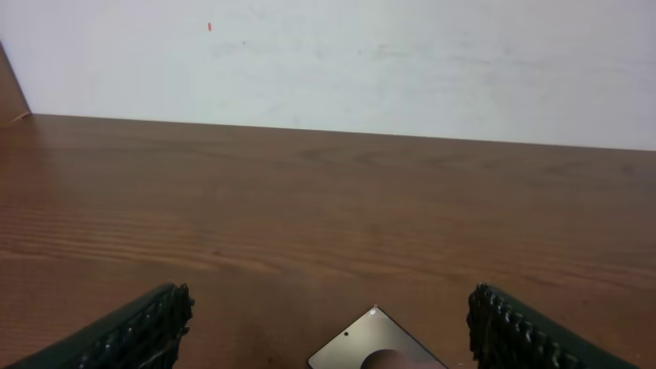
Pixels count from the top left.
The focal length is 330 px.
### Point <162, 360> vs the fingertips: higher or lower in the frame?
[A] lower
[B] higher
A

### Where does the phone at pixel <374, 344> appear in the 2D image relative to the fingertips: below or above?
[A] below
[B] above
A

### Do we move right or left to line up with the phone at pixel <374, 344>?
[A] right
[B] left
A

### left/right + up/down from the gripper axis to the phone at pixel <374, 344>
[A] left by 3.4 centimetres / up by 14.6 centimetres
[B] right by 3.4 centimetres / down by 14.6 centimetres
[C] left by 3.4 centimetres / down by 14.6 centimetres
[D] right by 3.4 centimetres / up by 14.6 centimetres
B

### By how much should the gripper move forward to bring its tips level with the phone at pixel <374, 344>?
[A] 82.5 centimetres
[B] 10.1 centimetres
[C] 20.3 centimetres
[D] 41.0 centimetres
B

